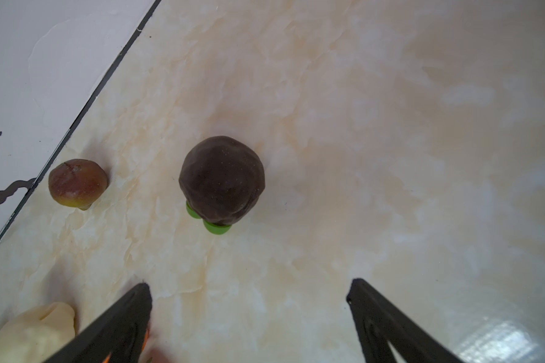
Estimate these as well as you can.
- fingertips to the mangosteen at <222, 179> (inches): 2.4
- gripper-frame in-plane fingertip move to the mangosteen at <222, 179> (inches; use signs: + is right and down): (-0.6, -1.0)
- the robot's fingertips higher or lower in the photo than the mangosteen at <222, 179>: lower
